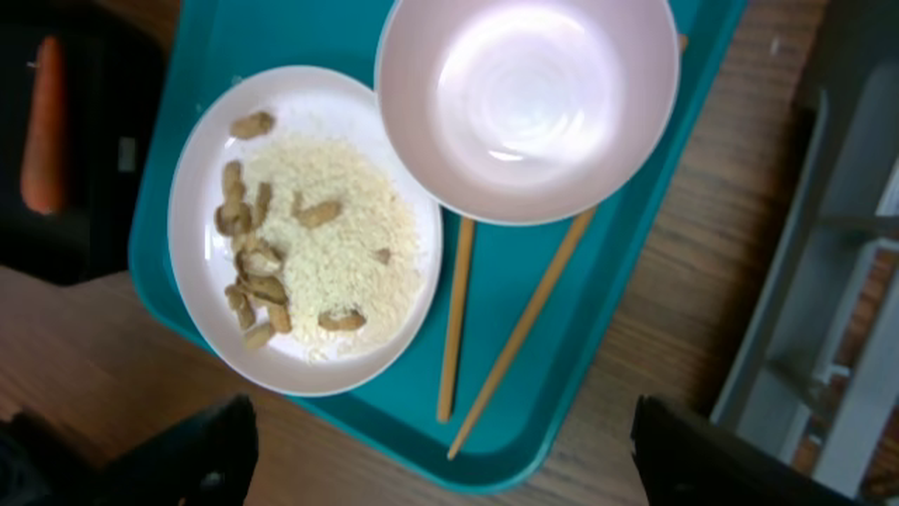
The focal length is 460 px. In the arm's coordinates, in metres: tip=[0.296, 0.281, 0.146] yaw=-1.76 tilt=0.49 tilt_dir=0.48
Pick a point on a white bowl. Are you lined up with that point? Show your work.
White bowl: at (526, 85)
Where the gripper would land: (537, 306)
Offset right in the picture ≈ -0.006 m
Offset up in the picture ≈ 0.112 m
Picture right, in the arm's axes = (cos(yaw), sin(yaw)) = (cos(-1.76), sin(-1.76)) = (-0.188, -0.982)
Picture up, in the arm's axes = (-sin(yaw), cos(yaw)) = (0.982, -0.188)
Move = offset right × picture right + offset up × picture up = -0.006 × (-0.188, -0.982) + 0.112 × (0.982, -0.188) = (0.111, -0.015) m
Goal = tip + move = (0.296, 0.281) + (0.111, -0.015) = (0.407, 0.266) m
Length of the move = √(0.111² + (-0.015)²) = 0.112 m
Lined up (within 0.02 m)? 0.112 ≥ 0.02, so no
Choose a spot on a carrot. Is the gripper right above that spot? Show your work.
Carrot: at (45, 141)
Where the gripper would land: (537, 306)
Offset right in the picture ≈ -0.347 m
Offset up in the picture ≈ 0.101 m
Picture right, in the arm's axes = (cos(yaw), sin(yaw)) = (cos(-1.76), sin(-1.76)) = (-0.188, -0.982)
Picture up, in the arm's axes = (-sin(yaw), cos(yaw)) = (0.982, -0.188)
Move = offset right × picture right + offset up × picture up = -0.347 × (-0.188, -0.982) + 0.101 × (0.982, -0.188) = (0.164, 0.322) m
Goal = tip + move = (0.296, 0.281) + (0.164, 0.322) = (0.460, 0.603) m
Length of the move = √(0.164² + 0.322²) = 0.361 m
Lined up (within 0.02 m)? 0.361 ≥ 0.02, so no
